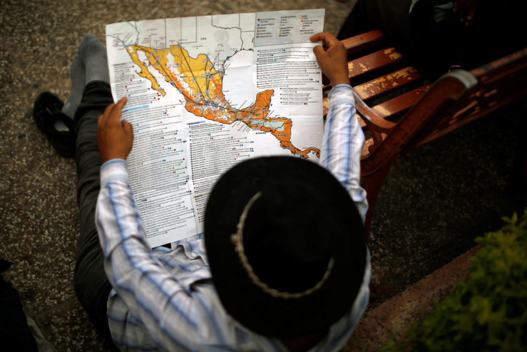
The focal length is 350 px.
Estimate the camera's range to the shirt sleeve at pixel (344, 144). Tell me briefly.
It's roughly 738 mm from the lens.
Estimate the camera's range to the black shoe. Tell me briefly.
It's roughly 1164 mm from the lens.
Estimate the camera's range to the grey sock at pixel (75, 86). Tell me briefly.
It's roughly 1168 mm from the lens.
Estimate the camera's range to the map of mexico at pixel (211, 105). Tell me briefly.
It's roughly 917 mm from the lens.
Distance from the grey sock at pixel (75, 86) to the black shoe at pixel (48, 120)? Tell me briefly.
I get 145 mm.
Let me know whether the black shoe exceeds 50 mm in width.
Yes
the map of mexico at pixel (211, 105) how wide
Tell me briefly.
That'd be about 589 mm.
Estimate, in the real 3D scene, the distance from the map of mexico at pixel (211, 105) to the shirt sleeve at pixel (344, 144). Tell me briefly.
About 377 mm apart.
